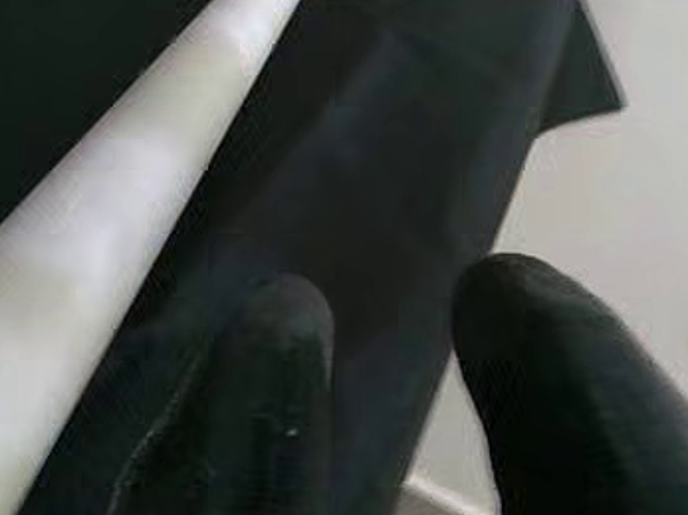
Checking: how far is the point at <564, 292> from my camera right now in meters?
0.085
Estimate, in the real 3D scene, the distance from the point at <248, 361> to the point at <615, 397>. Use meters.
0.032
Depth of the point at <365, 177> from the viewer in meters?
0.306
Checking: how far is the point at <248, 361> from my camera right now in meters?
0.075
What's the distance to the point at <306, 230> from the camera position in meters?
0.271
